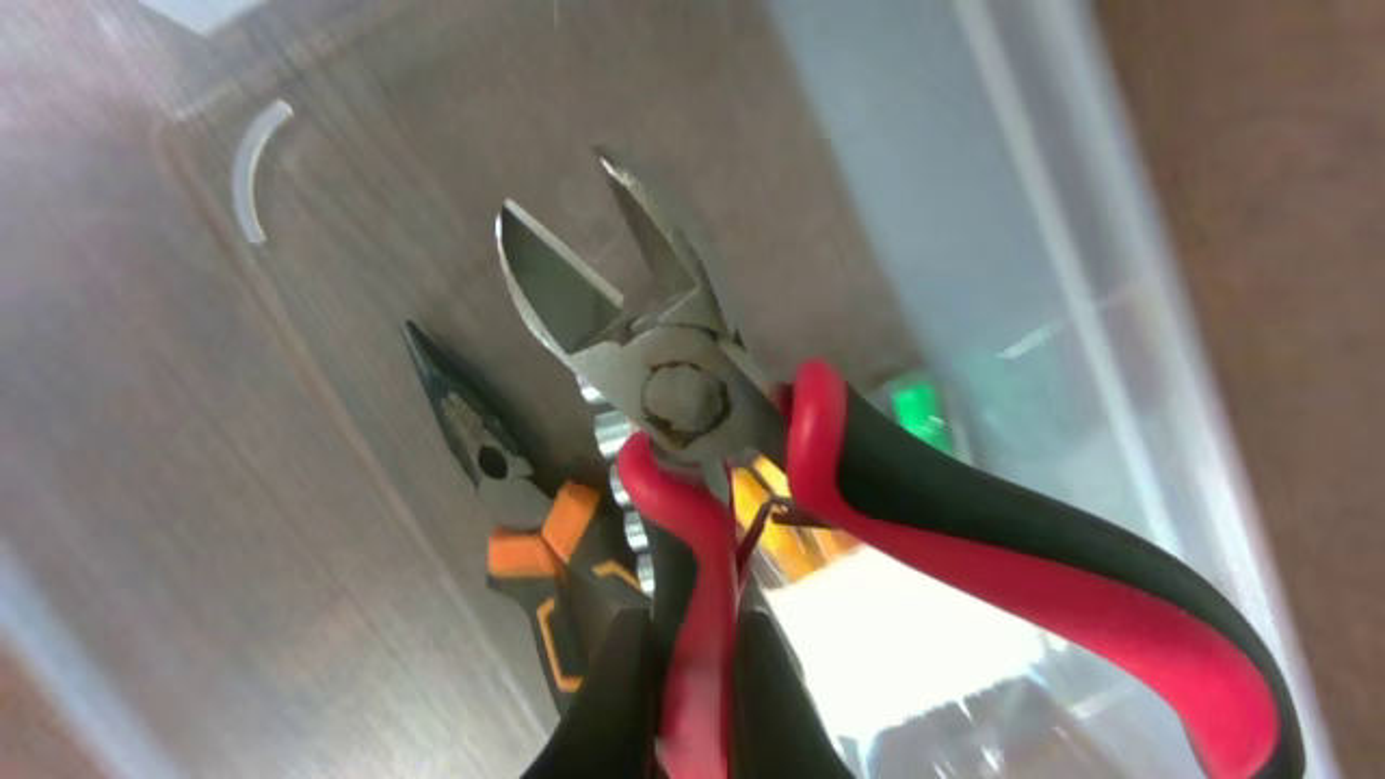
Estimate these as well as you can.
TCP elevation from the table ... 4.7 inches
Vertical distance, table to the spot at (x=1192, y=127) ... 0.0 inches
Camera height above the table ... 8.1 inches
